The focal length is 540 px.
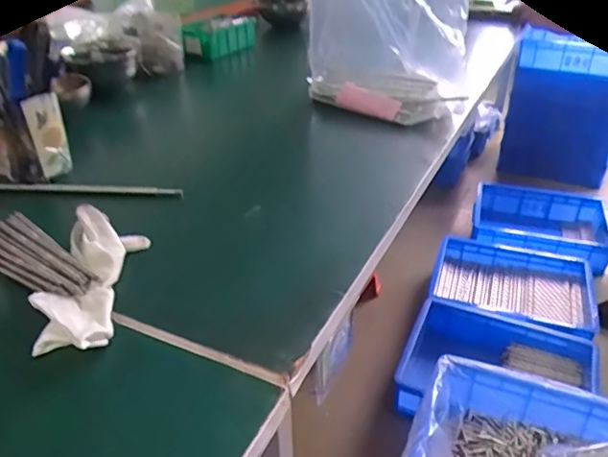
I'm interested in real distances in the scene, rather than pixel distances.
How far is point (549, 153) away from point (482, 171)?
24.9 centimetres

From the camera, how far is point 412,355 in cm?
121.8

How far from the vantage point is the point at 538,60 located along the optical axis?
5.574 feet

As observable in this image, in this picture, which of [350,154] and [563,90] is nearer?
[350,154]

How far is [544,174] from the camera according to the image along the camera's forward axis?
185.6 cm

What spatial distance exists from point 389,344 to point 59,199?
994mm

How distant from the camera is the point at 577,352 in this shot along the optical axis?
1246 mm

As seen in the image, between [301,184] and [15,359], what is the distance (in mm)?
535

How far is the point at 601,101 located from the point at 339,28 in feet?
4.117

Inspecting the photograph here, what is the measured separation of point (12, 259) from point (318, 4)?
501 millimetres

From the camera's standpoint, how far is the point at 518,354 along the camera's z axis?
4.146 feet

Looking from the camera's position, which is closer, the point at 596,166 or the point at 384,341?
the point at 384,341

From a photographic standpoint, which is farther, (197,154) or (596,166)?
(596,166)

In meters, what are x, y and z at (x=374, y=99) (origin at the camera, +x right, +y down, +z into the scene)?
(0.094, -0.173, 0.726)

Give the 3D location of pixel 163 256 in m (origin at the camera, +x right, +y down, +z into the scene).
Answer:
(-0.129, 0.026, 0.497)

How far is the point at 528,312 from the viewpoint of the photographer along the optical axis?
138.1 cm

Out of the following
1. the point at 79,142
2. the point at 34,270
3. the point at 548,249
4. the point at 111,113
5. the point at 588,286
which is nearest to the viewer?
the point at 34,270

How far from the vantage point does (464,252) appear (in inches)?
58.94

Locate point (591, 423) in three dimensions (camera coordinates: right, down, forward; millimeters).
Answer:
(463, 315, 874)

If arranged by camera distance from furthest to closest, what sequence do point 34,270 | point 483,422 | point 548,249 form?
point 548,249 → point 483,422 → point 34,270

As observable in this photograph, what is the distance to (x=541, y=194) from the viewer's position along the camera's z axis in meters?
1.679

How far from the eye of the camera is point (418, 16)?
0.735m
